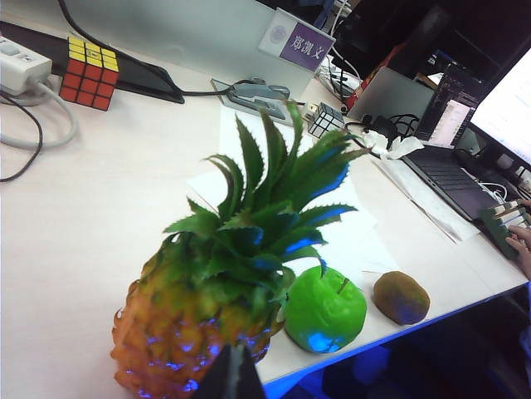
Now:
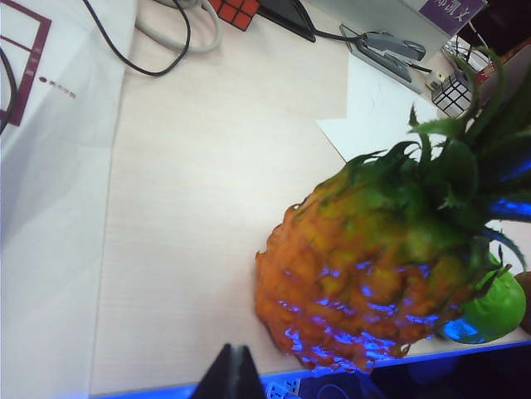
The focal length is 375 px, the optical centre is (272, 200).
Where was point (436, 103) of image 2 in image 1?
[312, 132]
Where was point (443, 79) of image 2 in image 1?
[314, 110]
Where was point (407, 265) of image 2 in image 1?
[203, 321]
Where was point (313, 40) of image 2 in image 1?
[181, 101]
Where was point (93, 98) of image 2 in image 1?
out of view
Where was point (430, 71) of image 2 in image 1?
[303, 104]
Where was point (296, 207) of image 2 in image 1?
[136, 283]
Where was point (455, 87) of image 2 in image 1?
[323, 117]
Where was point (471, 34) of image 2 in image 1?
[340, 61]
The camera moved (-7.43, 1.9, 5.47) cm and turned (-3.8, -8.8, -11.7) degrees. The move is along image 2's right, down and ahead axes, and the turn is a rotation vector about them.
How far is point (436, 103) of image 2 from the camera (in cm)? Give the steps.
Same point in image 1: (312, 132)
Lens distortion: small
Corrected for the turn = (312, 132) rotated by (3.8, 8.8, 11.7) degrees = (389, 120)
Shift in x = 389 - 436 = -47 px
Pixels from centre = 389 - 272 = 117 px
Depth = (focal length * move right - pixels from centre * move ahead) / shift = (375 * (-7.43) - 117 * 5.47) / (-47) = (-2786.25 - 639.99) / (-47) = -3426.24 / (-47) = 72.9 cm
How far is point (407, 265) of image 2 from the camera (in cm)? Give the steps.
Same point in image 1: (203, 321)
Lens distortion: small
Corrected for the turn = (203, 321) rotated by (3.8, 8.8, 11.7) degrees = (242, 282)
Shift in x = 242 - 407 = -165 px
Pixels from centre = 242 - 272 = -30 px
Depth = (focal length * move right - pixels from centre * move ahead) / shift = (375 * (-7.43) - (-30) * 5.47) / (-165) = (-2786.25 - (-164.1)) / (-165) = -2622.15 / (-165) = 15.9 cm
